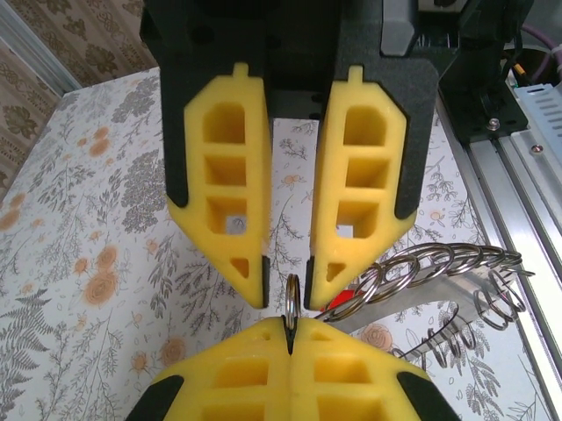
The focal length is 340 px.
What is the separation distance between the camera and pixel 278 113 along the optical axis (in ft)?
0.444

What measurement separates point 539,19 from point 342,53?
0.547 m

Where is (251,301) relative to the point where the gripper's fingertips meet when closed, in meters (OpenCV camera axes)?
(-0.011, -0.009, 0.002)

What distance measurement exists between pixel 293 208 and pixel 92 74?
664 millimetres

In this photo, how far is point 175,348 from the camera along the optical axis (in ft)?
1.135

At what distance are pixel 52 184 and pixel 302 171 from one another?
1.429ft

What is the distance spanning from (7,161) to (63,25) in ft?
0.971

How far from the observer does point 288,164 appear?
0.443 metres

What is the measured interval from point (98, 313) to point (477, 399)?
1.277ft

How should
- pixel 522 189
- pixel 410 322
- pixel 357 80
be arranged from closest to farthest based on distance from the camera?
1. pixel 357 80
2. pixel 410 322
3. pixel 522 189

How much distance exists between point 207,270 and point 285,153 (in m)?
0.182

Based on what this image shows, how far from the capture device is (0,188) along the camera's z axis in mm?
620

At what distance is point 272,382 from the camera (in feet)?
0.203

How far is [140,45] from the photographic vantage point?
0.718 metres

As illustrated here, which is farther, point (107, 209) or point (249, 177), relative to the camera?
point (107, 209)

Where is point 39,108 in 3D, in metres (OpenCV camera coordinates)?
(-0.529, -0.222, 0.730)

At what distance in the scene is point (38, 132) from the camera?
71.4 centimetres

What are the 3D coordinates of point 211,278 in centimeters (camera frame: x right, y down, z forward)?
(-8.1, 7.5, 38.1)

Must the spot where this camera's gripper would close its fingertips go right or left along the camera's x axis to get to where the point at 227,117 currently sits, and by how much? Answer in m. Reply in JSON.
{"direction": "left", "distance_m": 0.017}

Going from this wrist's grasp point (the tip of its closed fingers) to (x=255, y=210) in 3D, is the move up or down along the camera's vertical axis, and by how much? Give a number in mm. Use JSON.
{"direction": "up", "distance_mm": 34}

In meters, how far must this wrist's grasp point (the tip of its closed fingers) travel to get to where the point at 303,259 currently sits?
0.270

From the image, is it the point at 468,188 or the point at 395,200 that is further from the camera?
the point at 468,188

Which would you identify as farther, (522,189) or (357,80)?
(522,189)

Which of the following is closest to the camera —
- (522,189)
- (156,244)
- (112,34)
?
(522,189)

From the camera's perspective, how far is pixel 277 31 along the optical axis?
9.4cm

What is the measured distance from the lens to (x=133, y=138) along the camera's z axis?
57.6cm

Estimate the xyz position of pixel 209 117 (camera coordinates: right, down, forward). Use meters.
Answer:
(-0.020, -0.025, 0.089)
